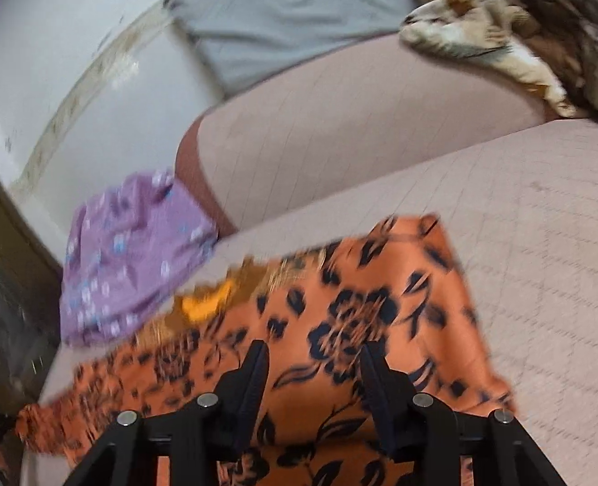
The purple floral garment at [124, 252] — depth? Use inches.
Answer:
Maybe 16.9 inches.
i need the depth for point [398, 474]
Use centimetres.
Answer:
Its depth is about 9.8 centimetres.
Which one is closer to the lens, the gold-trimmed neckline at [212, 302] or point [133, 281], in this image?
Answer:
That's the gold-trimmed neckline at [212, 302].
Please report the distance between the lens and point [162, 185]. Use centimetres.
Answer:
The camera is 47.6 centimetres from point [162, 185].
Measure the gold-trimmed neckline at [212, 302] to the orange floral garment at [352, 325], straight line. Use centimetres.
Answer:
About 18.0 centimetres apart.
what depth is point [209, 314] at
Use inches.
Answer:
Depth: 11.0 inches.
